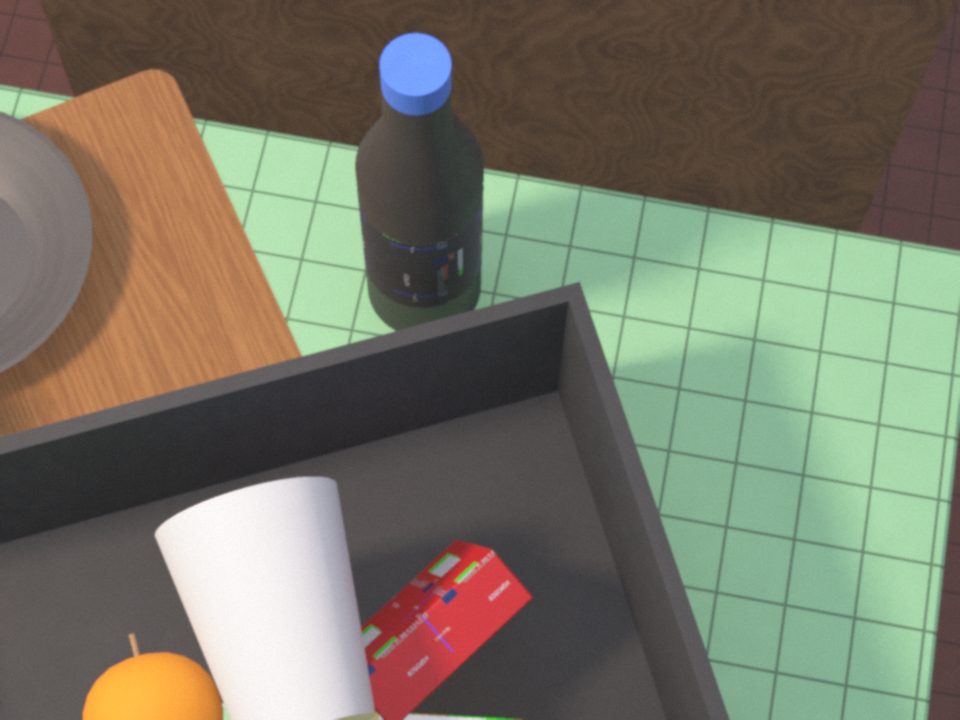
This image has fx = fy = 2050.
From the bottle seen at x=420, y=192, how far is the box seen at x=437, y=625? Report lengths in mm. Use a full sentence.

Measured in 3D, the distance from the bottle seen at x=420, y=192 to the box seen at x=437, y=625 is 196 millimeters.

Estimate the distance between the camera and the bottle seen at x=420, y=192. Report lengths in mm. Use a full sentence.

Relative to the camera, the bottle seen at x=420, y=192 sits at a depth of 925 millimeters.

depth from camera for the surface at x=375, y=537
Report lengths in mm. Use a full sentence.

The camera is separated from the surface at x=375, y=537 by 1024 millimeters.

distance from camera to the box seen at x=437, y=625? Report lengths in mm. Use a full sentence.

The box seen at x=437, y=625 sits 927 millimeters from the camera.

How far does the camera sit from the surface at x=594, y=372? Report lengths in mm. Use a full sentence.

In camera coordinates, the surface at x=594, y=372 has a depth of 932 millimeters.

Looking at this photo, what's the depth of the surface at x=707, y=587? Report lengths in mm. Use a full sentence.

The image puts the surface at x=707, y=587 at a depth of 1020 millimeters.

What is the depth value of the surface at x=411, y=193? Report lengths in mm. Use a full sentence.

The range from the camera to the surface at x=411, y=193 is 925 millimeters.

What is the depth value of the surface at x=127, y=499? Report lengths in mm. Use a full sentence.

The distance between the lens and the surface at x=127, y=499 is 1015 millimeters.

